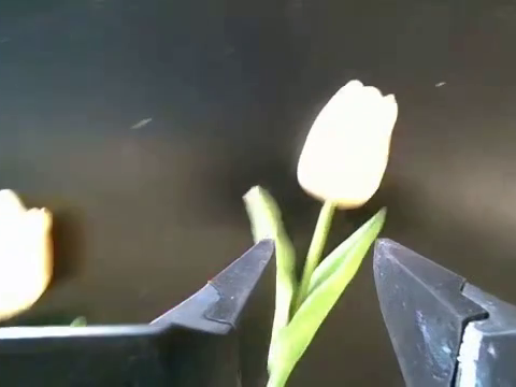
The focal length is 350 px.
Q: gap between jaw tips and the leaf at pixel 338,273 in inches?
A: 2.3 inches
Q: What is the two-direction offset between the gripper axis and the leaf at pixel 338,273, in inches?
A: right by 0.3 inches; down by 1.4 inches
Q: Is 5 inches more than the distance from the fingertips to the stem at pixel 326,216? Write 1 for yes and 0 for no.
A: 1
